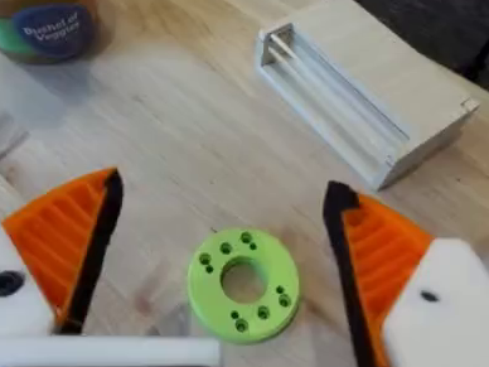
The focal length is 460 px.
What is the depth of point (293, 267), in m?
0.362
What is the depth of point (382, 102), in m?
0.411
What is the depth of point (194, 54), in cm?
50.4
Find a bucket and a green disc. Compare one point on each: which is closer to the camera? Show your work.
Bucket: pixel (38, 25), depth: about 43.1 cm
Green disc: pixel (246, 322), depth: about 34.2 cm
Compare the depths: 34.2 < 43.1
Answer: green disc
